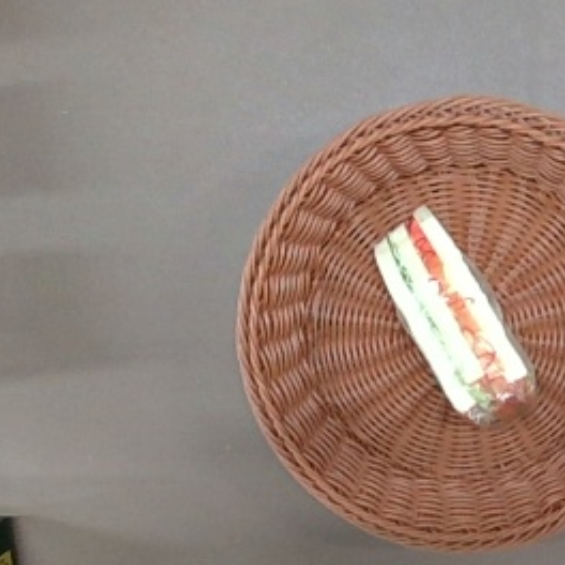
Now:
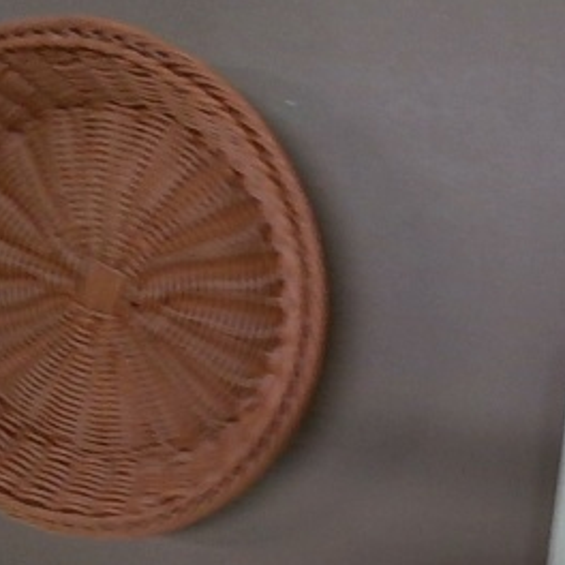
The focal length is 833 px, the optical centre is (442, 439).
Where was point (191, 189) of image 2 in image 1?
[530, 230]
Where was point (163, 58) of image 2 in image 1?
[533, 122]
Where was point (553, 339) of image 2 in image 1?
out of view
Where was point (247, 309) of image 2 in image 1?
out of view
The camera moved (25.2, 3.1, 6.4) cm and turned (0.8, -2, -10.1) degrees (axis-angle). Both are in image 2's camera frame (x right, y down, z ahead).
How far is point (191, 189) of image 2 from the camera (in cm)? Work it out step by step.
Match in image 1: (530, 230)
Lens distortion: small
Without the rotation = (530, 230) rotated by (-0.8, 2, 10.1) degrees = (593, 262)
Disparity in x = 593 - 191 = 402 px
Pixels from centre = 593 - 442 = 151 px
Depth = (focal length * move right - pixels from centre * move ahead) / disparity = (833 * 25.2 - 151 * 6.4) / 402 = (20991.6 - 966.4) / 402 = 20025.2 / 402 = 49.8 cm
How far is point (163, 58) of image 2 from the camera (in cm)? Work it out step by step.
Match in image 1: (533, 122)
Lens distortion: small
Without the rotation = (533, 122) rotated by (-0.8, 2, 10.1) degrees = (615, 157)
Disparity in x = 615 - 163 = 452 px
Pixels from centre = 615 - 442 = 173 px
Depth = (focal length * move right - pixels from centre * move ahead) / disparity = (833 * 25.2 - 173 * 6.4) / 452 = (20991.6 - 1107.2) / 452 = 19884.4 / 452 = 44.0 cm
